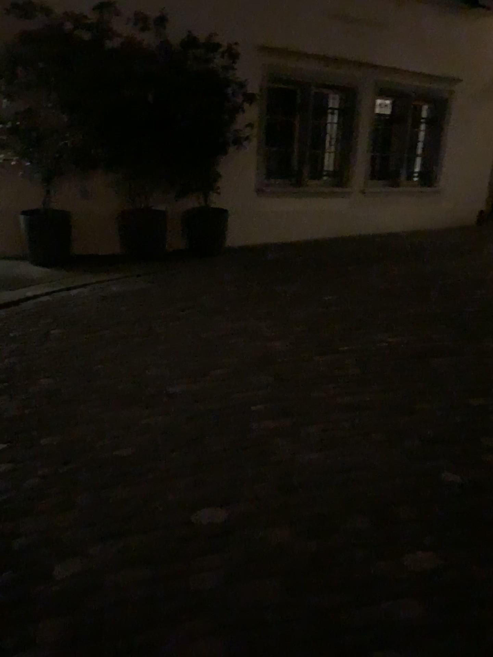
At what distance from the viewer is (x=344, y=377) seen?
3262mm

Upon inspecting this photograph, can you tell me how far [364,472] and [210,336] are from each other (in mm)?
1865

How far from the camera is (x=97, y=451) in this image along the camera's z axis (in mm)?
2479

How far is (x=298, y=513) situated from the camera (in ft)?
6.81

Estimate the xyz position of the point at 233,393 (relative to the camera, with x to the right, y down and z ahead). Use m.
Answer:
(-0.07, 0.40, 3.07)

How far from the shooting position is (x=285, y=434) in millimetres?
2648

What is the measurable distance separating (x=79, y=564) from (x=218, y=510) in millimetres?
530

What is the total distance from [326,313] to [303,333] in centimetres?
56

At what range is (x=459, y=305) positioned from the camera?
15.4 ft

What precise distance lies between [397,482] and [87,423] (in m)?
1.50

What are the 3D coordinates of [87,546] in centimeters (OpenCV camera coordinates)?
(-55, 79, 190)

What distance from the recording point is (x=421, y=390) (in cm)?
309

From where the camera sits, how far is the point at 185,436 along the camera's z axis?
8.59ft

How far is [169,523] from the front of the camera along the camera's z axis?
2020 millimetres

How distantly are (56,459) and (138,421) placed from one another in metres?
0.46

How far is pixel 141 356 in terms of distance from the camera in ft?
11.7

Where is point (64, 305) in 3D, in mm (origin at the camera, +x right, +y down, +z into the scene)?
(-1559, -137, 4691)
